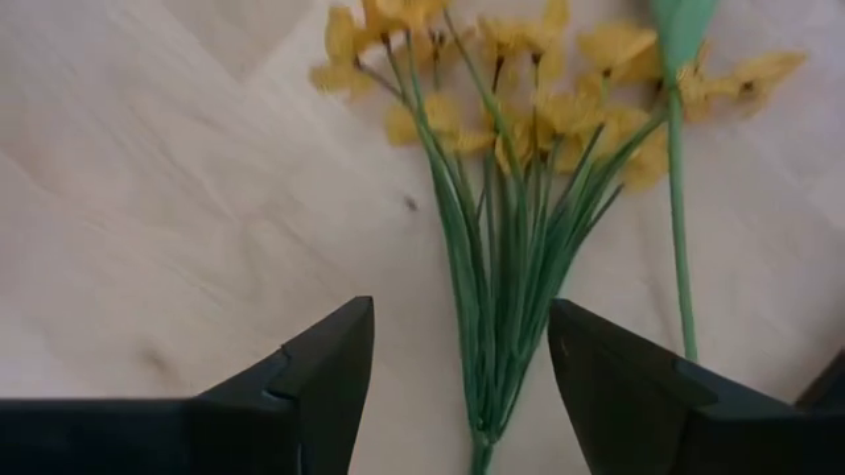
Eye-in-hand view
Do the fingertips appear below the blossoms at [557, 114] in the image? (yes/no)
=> yes
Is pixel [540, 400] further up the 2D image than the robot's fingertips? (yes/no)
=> no
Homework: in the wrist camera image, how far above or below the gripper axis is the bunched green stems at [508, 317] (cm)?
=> down: 3.5 cm
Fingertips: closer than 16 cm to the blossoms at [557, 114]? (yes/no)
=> yes
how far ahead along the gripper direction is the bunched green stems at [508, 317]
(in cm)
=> 5.6 cm
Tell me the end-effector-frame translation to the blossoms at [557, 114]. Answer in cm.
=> right: 4.0 cm, up: 4.4 cm, forward: 7.3 cm
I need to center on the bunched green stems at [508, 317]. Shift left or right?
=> right
